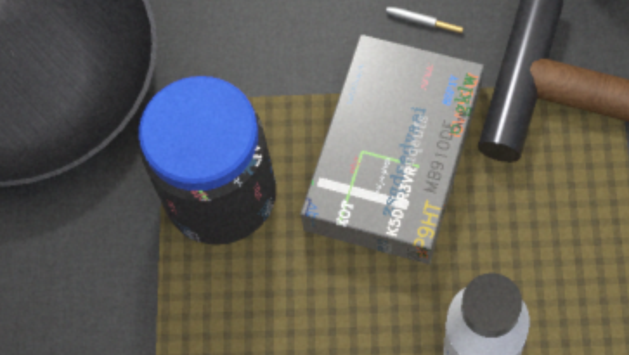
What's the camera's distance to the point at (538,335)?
76.2 centimeters.
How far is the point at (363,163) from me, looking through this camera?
77.7 centimeters.
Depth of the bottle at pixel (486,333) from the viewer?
65.7 centimeters.
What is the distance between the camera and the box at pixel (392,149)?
77.9 centimeters.
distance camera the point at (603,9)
84.0 centimeters.
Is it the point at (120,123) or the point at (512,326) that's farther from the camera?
The point at (120,123).
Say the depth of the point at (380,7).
85.1 centimeters.
